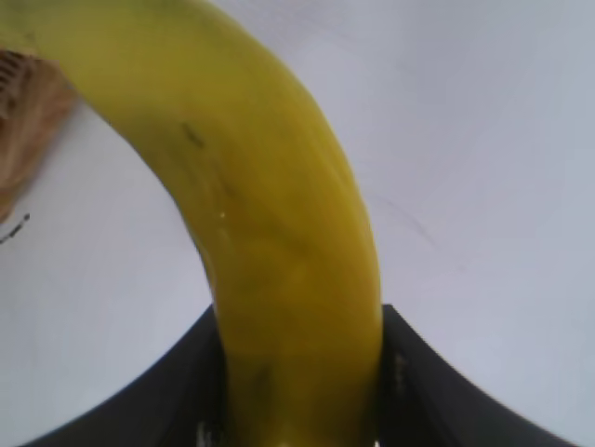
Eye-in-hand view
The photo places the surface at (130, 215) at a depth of 31 centimeters.
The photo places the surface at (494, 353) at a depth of 34 centimeters.
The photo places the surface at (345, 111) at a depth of 31 centimeters.
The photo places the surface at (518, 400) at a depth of 34 centimeters.
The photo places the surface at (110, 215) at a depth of 31 centimeters.
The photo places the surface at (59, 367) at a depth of 32 centimeters.
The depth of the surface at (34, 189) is 31 centimeters.
